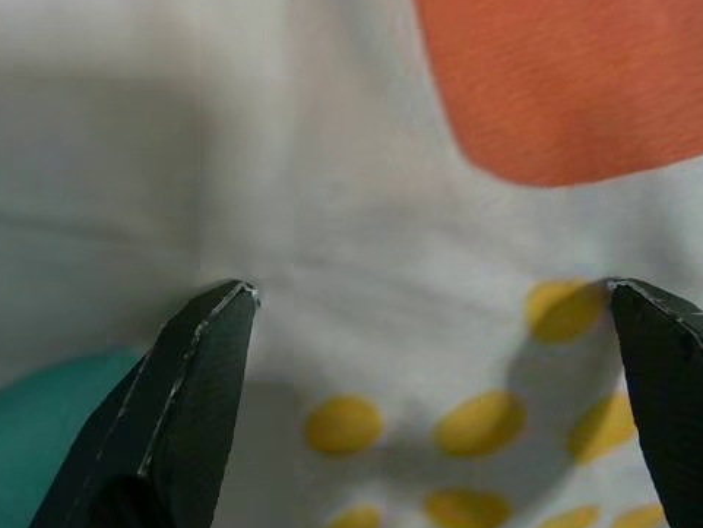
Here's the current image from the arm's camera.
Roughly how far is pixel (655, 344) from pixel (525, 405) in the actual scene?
Somewhere around 0.029 m.

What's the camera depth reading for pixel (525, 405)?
Estimated at 0.110 m.

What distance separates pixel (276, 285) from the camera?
Roughly 0.102 m.

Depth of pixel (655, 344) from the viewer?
Roughly 0.090 m from the viewpoint.

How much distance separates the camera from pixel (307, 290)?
The depth is 0.101 m.

